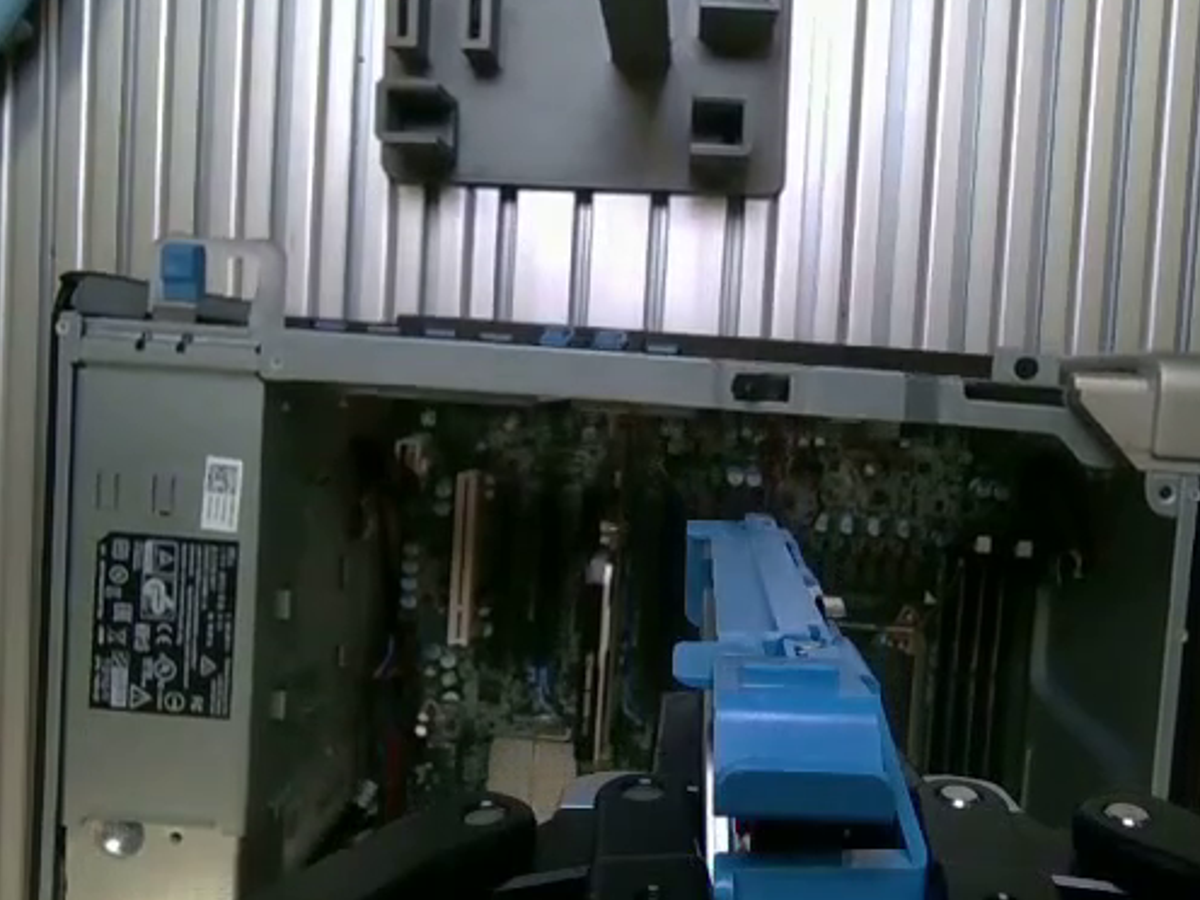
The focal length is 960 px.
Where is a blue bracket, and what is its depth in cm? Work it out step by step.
Location: (802, 736)
Endpoints: (715, 766), (889, 735)
Size in the image = √((889 − 715)² + (766 − 735)²) = 177 px
Physical size ≈ 2.1 cm
Depth = focal length × physical size ÷ size in the image = 960 × 2.1 ÷ 177 = 11.4 cm
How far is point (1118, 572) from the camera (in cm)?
41.1
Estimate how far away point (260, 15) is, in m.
0.487
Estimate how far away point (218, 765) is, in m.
0.342
